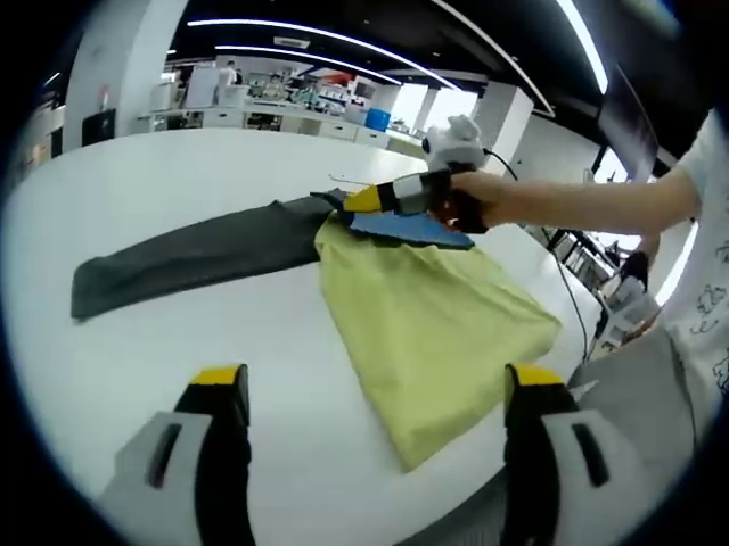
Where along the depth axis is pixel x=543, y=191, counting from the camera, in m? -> 0.22
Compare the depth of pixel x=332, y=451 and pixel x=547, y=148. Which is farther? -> pixel x=547, y=148
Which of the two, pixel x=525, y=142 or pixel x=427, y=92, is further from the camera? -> pixel x=427, y=92
